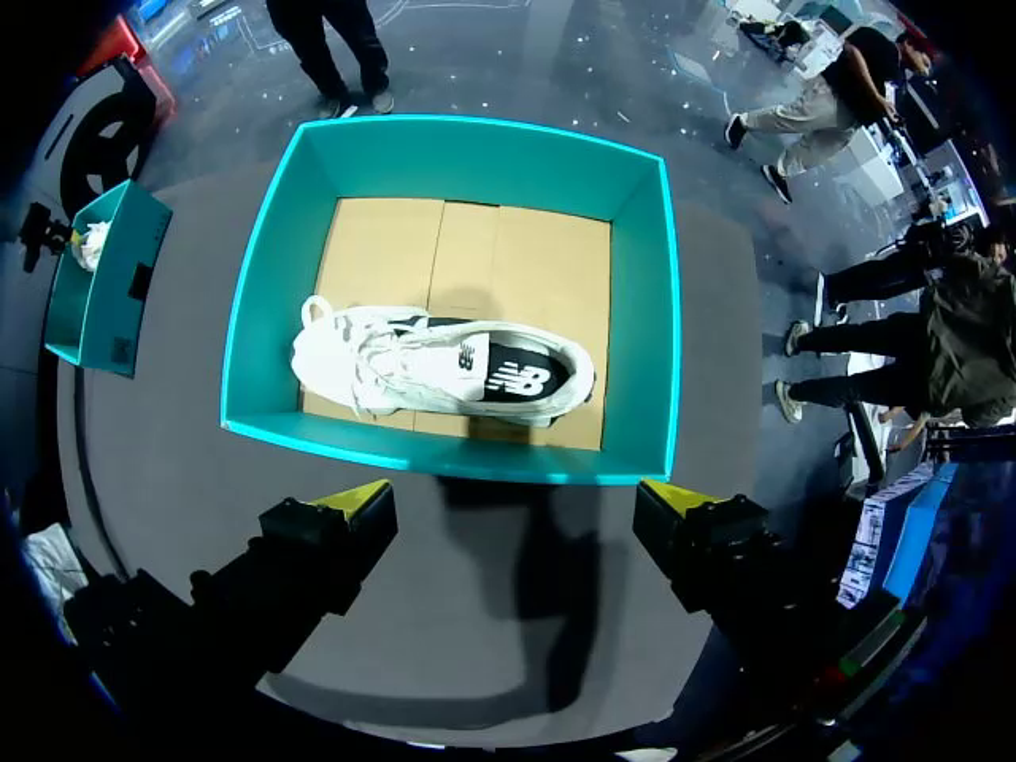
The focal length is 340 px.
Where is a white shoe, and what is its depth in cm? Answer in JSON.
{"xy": [451, 365], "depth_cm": 25.8}
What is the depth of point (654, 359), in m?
0.278
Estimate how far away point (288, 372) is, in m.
0.304
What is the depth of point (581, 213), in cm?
38.6
